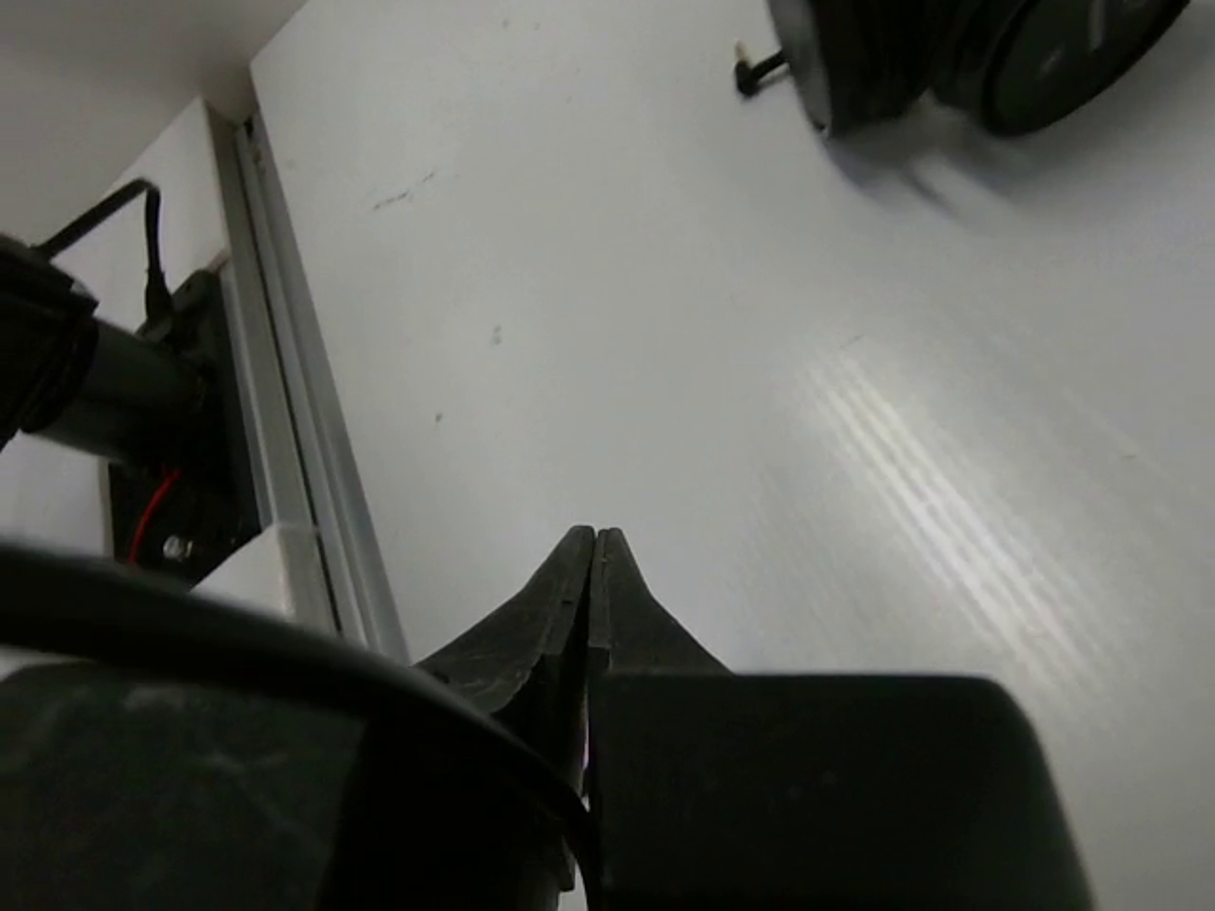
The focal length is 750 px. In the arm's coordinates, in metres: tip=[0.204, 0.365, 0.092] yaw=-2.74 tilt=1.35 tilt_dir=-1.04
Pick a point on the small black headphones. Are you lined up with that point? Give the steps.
Small black headphones: pixel (1014, 65)
Where the gripper would land, going straight down: (737, 620)
Gap right in the picture ≈ 0.098 m
Gap up in the picture ≈ 0.118 m
Picture right, in the arm's axes = (cos(yaw), sin(yaw)) = (cos(-2.74), sin(-2.74)) = (-0.920, -0.391)
Picture up, in the arm's axes = (-sin(yaw), cos(yaw)) = (0.391, -0.920)
Move = gap right × picture right + gap up × picture up = 0.098 × (-0.920, -0.391) + 0.118 × (0.391, -0.920) = (-0.044, -0.147) m
Target = tip + move = (0.204, 0.365) + (-0.044, -0.147) = (0.160, 0.218) m
Distance to move = √((-0.044)² + (-0.147)²) = 0.153 m
Lined up (within 0.02 m)? 0.153 ≥ 0.02, so no
